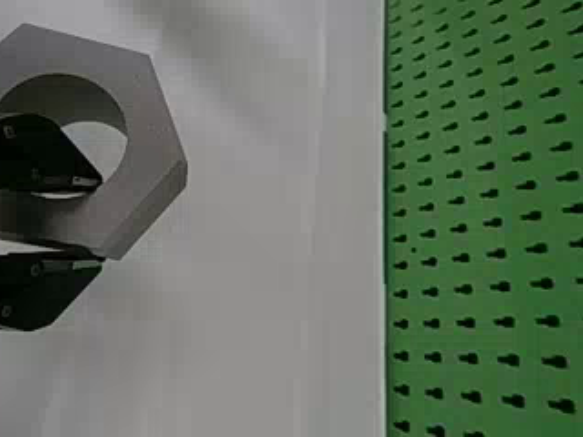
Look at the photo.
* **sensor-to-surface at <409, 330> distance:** 66cm
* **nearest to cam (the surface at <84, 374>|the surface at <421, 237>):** the surface at <84, 374>
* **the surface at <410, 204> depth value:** 75cm
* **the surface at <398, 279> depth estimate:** 71cm
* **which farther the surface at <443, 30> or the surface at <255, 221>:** the surface at <443, 30>
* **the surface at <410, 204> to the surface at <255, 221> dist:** 38cm
